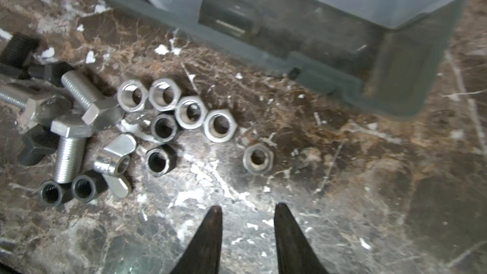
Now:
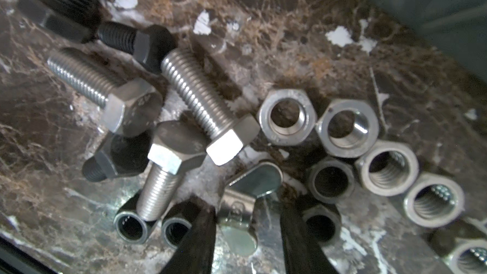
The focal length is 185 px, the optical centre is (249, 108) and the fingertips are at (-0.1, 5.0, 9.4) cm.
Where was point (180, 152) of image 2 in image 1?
[68, 123]
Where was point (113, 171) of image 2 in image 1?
[32, 145]
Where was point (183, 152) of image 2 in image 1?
[71, 124]
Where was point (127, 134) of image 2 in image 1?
[42, 123]
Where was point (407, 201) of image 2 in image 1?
[205, 128]
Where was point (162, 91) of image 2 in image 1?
[71, 99]
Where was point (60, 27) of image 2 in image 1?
[5, 70]
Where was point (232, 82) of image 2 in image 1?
[110, 85]
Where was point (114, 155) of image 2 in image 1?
[34, 137]
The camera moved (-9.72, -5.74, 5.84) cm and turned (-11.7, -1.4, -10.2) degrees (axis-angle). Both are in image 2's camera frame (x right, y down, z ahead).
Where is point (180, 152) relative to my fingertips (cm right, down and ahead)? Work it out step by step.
Match in image 1: (68, 123)
Lens distortion: small
Without the rotation = (68, 123) rotated by (11.7, 1.4, 10.2) degrees = (76, 53)
Parallax in x = 76 - 180 = -104 px
Pixels from centre = 76 - 249 = -173 px
Depth = (focal length · move right - pixels from centre · move ahead) / parallax = (185 · (-9.72) - (-173) · 5.84) / (-104) = (-1798.2 - (-1010.32)) / (-104) = -787.88 / (-104) = 7.6 cm
Right of the camera = (x - centre x) · depth / focal length = (180 - 249) · 7.6 / 185 = -2.8 cm
Down from the camera = (y - centre y) · depth / focal length = (152 - 108) · 7.6 / 185 = 1.8 cm
From the fingertips = (right, down, depth) - fingertips = (-2.8, 1.8, 7.6) - (-0.1, 5.0, 9.4) = (-2.7, -3.2, -1.8) cm
Between the fingers? no
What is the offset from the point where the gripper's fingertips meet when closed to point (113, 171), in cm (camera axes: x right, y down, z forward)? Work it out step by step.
Match in image 1: (32, 145)
Lens distortion: small
Without the rotation = (32, 145) rotated by (11.7, 1.4, 10.2) degrees = (42, 69)
Parallax in y = 69 - 171 = -102 px
Pixels from centre = 69 - 108 = -39 px
Depth = (focal length · move down - pixels from centre · move ahead) / parallax = (185 · (-5.74) - (-39) · 5.84) / (-102) = (-1061.9 - (-227.76)) / (-102) = -834.14 / (-102) = 8.2 cm
Right of the camera ≈ -6.0 cm
Down from the camera ≈ 2.6 cm
From the fingertips = (right, down, depth) - fingertips = (-6.0, 2.6, 8.2) - (-0.1, 5.0, 9.4) = (-5.9, -2.4, -1.2) cm
Between the fingers? no
